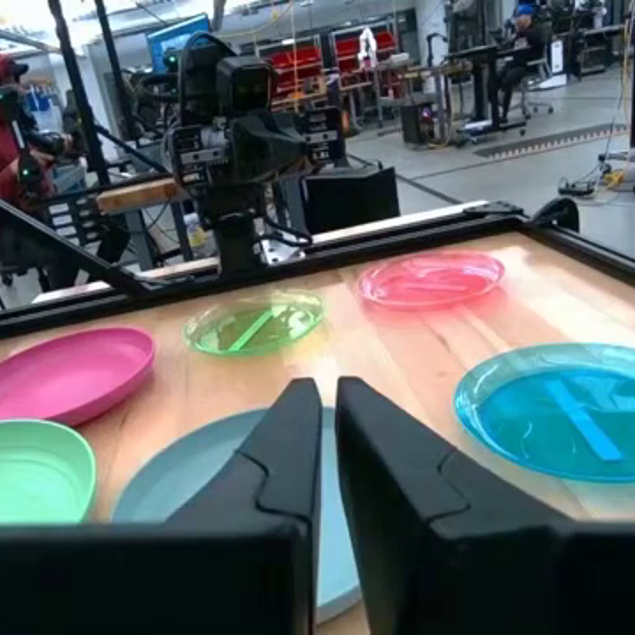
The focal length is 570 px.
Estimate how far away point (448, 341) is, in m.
0.501
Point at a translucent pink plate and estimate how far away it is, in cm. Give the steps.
Position in the image: (427, 281)
Endpoints: (358, 288), (504, 272)
Span in pixels = sqrt((504 - 358)^2 + (288 - 272)^2) = 147 px
Actual span ≈ 15.7 cm
Depth = focal length * actual span / span in pixels = 570 * 15.7 / 147 = 60.9 cm
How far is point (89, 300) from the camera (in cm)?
76.5
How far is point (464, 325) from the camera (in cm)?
52.5
